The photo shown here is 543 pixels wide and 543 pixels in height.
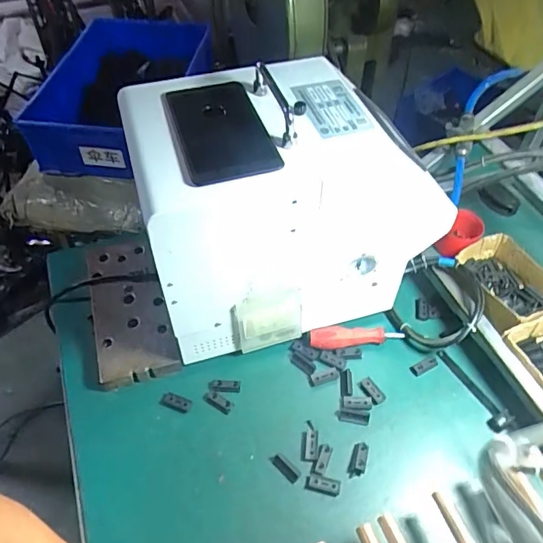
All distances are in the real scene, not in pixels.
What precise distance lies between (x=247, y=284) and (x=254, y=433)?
0.618 feet

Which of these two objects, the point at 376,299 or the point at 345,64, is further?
the point at 345,64

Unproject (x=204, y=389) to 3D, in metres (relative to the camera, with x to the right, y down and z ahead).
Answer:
(-0.086, 0.153, 0.638)

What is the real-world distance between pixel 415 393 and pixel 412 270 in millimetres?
173

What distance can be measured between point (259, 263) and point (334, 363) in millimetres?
206

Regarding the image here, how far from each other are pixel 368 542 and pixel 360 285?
294mm

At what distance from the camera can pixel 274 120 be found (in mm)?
611

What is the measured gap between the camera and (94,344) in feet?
2.285

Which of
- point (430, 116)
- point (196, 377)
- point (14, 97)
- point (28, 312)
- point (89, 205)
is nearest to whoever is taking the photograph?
point (196, 377)

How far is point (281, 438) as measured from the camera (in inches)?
23.41

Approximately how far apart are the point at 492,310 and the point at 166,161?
1.588 ft

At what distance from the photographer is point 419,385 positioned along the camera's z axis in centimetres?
64.8

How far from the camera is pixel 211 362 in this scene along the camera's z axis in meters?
0.660

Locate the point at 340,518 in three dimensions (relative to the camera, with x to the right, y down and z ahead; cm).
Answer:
(7.6, 27.1, 54.1)

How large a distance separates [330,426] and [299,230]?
0.837ft

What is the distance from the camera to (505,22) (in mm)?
1235

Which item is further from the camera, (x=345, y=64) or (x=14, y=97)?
(x=14, y=97)

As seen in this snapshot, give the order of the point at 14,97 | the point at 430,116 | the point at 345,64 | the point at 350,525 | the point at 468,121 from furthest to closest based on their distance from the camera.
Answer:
the point at 430,116 → the point at 14,97 → the point at 345,64 → the point at 468,121 → the point at 350,525

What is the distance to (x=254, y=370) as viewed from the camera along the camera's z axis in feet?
2.170

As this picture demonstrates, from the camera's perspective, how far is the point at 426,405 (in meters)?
0.628

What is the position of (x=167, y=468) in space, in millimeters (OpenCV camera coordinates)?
(-123, 234, 585)

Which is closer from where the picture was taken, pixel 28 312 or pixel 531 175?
pixel 531 175

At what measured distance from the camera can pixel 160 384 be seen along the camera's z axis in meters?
0.645
